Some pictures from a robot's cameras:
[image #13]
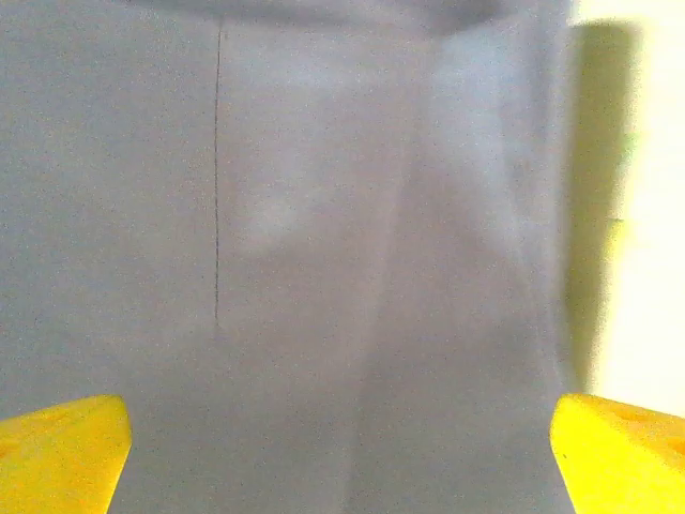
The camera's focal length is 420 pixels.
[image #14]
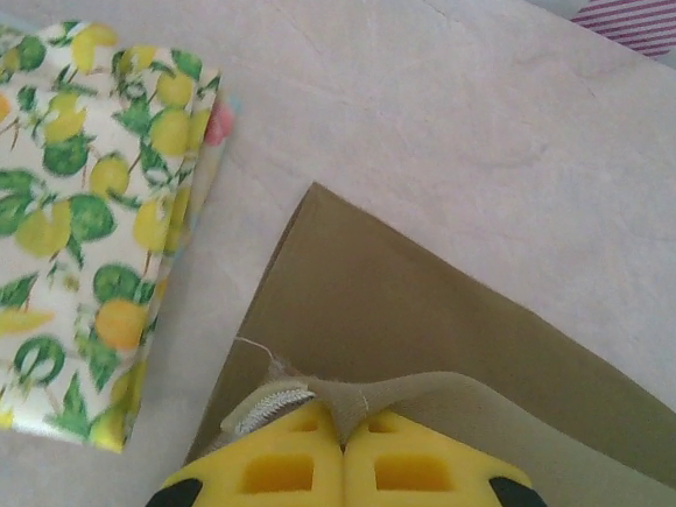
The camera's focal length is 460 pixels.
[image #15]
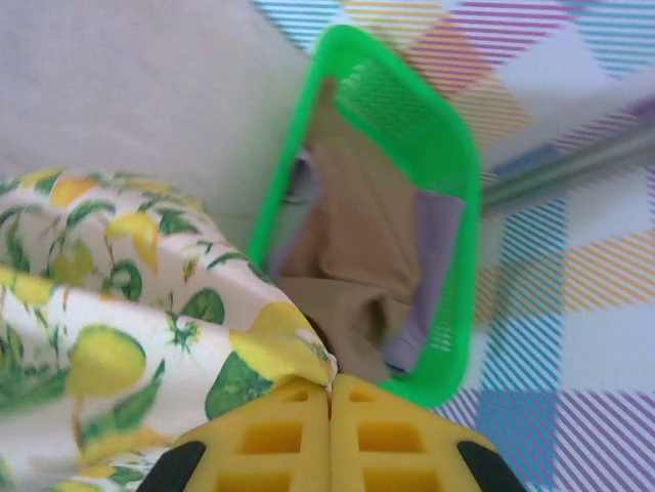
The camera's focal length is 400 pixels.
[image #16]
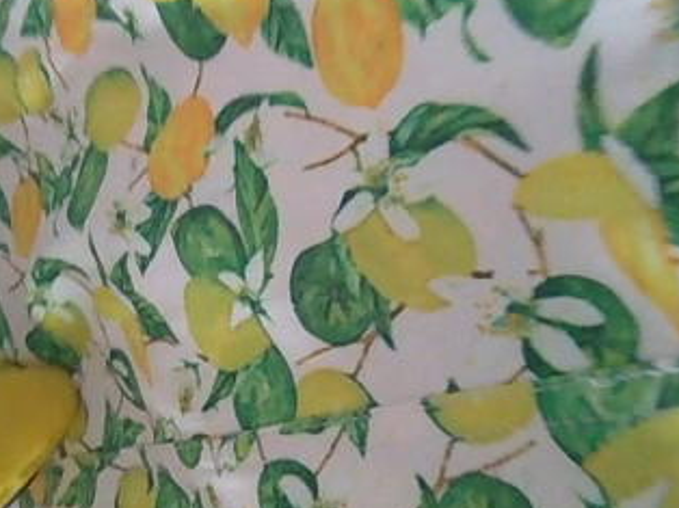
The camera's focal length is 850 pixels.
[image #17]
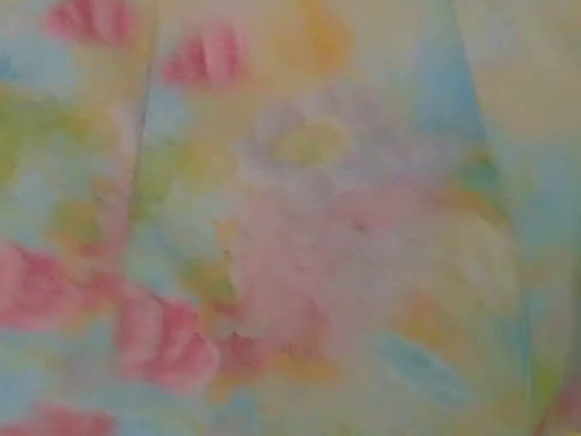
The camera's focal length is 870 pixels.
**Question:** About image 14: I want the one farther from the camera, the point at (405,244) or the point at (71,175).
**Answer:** the point at (405,244)

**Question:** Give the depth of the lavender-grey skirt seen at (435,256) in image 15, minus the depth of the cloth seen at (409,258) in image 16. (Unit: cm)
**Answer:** 32.2 centimetres

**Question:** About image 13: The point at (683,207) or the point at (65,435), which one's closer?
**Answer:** the point at (65,435)

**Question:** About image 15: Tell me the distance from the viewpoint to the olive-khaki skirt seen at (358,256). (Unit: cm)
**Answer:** 40.7 centimetres

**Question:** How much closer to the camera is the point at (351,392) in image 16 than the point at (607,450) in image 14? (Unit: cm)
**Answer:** 13.7 centimetres

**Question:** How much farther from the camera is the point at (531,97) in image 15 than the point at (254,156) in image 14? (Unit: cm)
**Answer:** 19.7 centimetres

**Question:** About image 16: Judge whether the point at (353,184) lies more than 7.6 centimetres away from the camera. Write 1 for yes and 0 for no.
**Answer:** 1

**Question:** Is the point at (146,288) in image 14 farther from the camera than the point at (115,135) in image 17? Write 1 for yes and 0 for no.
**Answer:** 0

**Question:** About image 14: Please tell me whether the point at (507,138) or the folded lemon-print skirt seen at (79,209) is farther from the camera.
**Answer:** the point at (507,138)

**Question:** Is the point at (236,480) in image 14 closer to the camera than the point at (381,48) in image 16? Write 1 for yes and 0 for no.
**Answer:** 1

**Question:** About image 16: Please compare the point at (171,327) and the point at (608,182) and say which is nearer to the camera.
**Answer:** the point at (608,182)

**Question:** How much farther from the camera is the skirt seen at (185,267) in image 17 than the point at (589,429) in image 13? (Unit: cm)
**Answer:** 22.3 centimetres

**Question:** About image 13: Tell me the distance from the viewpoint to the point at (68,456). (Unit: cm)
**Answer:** 7.4 centimetres

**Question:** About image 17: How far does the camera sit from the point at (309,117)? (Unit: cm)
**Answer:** 30.6 centimetres

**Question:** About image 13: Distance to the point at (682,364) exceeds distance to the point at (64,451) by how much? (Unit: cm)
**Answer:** 10.7 centimetres

